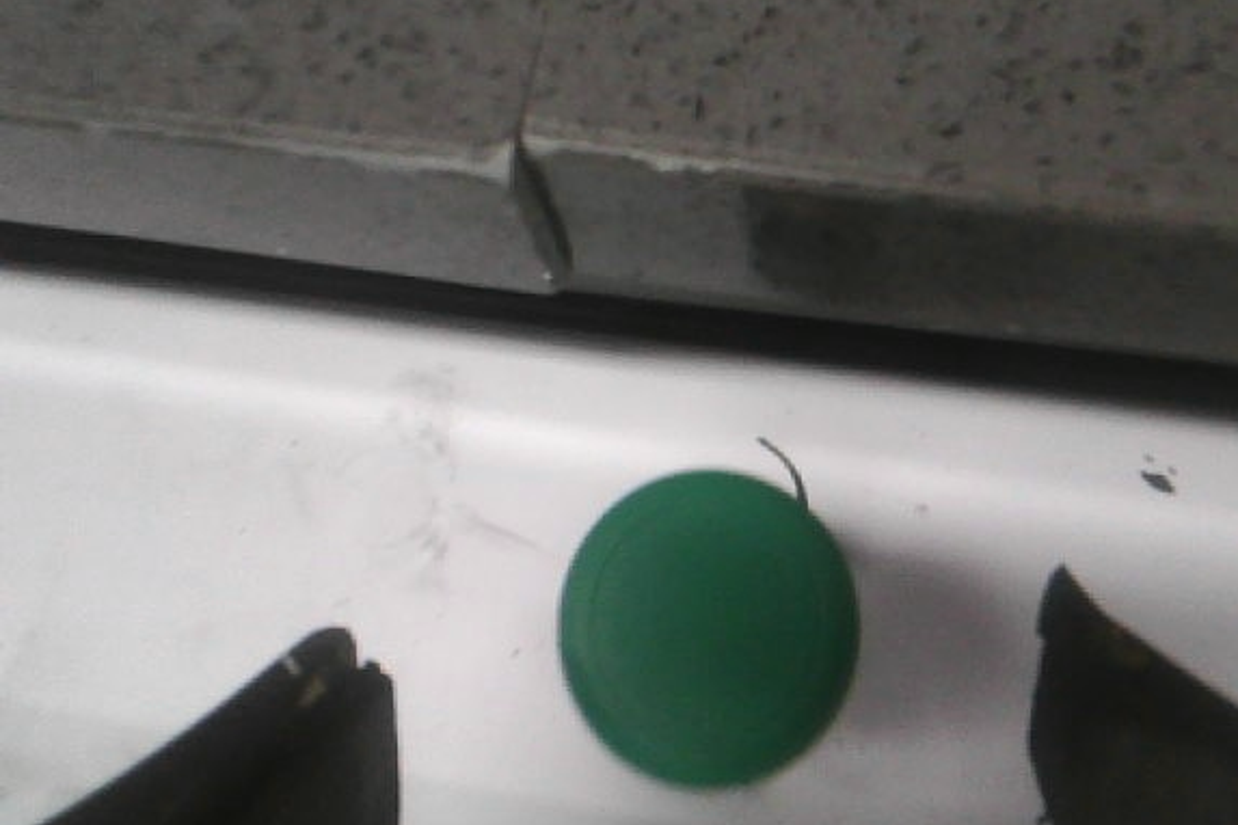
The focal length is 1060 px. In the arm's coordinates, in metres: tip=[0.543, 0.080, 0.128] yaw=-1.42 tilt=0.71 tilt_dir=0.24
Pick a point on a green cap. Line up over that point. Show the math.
Green cap: pixel (709, 627)
Where the gripper would land: (721, 709)
Gap right in the picture ≈ -0.001 m
Gap up in the picture ≈ 0.009 m
Picture right, in the arm's axes = (cos(yaw), sin(yaw)) = (cos(-1.42), sin(-1.42)) = (0.150, -0.989)
Picture up, in the arm's axes = (-sin(yaw), cos(yaw)) = (0.989, 0.150)
Move = gap right × picture right + gap up × picture up = -0.001 × (0.150, -0.989) + 0.009 × (0.989, 0.150) = (0.009, 0.002) m
Goal = tip + move = (0.543, 0.080) + (0.009, 0.002) = (0.552, 0.082) m
Length of the move = √(0.009² + 0.002²) = 0.009 m
Lined up already (within 0.02 m)? 0.009 < 0.02, so yes
